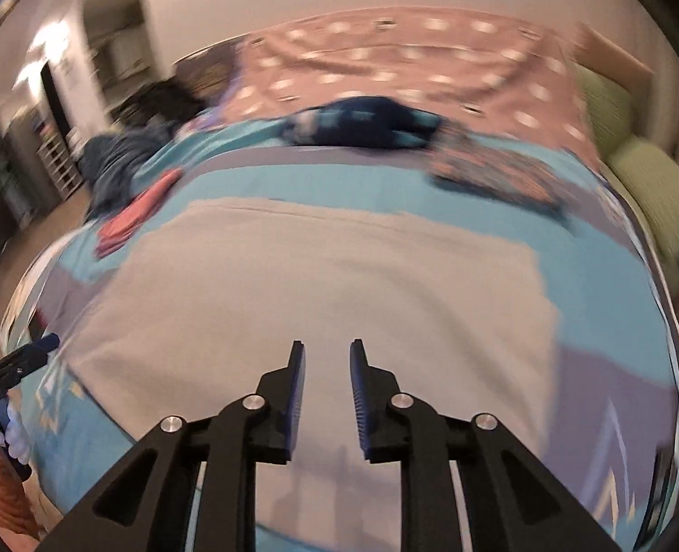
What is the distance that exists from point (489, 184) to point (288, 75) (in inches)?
39.23

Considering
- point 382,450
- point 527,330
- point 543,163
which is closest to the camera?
point 382,450

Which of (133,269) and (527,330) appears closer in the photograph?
(527,330)

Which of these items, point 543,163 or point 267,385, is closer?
point 267,385

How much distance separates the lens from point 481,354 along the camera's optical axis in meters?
0.179

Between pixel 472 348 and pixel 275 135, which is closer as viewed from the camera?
pixel 472 348

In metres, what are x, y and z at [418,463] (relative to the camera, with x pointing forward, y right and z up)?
(0.053, 0.019, -0.044)

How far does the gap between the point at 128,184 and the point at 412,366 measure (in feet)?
3.269

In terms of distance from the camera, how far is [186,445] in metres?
0.058

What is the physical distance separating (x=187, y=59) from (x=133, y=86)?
2485 millimetres

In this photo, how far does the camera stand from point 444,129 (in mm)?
446

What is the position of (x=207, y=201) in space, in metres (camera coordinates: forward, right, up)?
(0.366, -0.193, 0.111)

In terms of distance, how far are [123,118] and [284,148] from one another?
44.43 inches

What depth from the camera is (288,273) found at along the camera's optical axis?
254 mm

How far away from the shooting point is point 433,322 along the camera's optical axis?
20.4 centimetres

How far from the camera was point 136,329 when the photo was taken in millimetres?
222

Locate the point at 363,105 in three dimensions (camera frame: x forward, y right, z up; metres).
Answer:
(0.400, 0.042, 0.282)

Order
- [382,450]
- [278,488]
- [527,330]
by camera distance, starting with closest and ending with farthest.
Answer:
[382,450]
[278,488]
[527,330]

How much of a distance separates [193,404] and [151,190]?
642 mm

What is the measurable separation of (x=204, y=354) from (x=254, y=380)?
0.053m

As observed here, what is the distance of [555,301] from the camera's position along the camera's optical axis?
0.683 feet

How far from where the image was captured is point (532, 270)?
0.224m

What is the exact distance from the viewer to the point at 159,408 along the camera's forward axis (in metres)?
0.169
